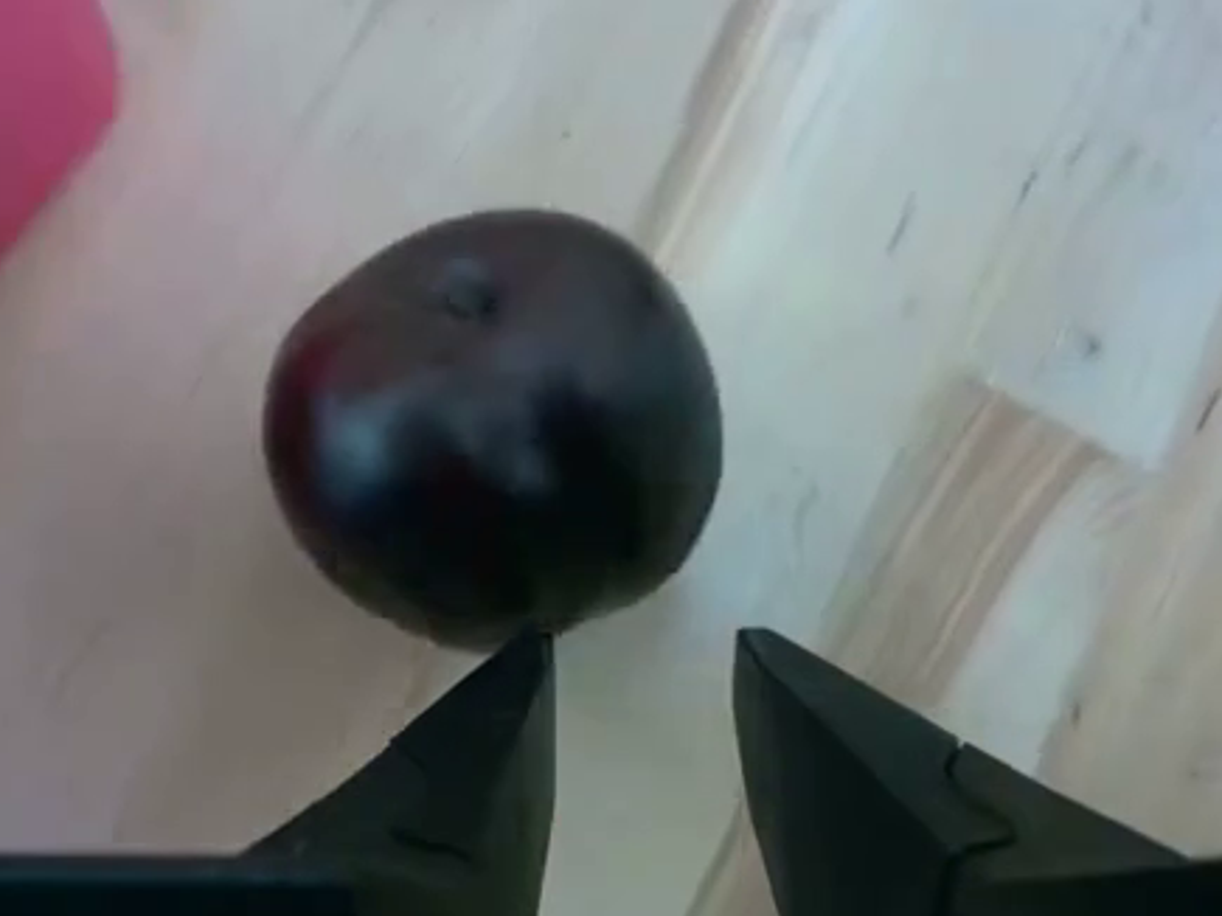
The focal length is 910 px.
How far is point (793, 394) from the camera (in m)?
0.154
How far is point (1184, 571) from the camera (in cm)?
15.6
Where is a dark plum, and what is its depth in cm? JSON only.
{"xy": [495, 425], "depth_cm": 9.7}
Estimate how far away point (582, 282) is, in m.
0.107
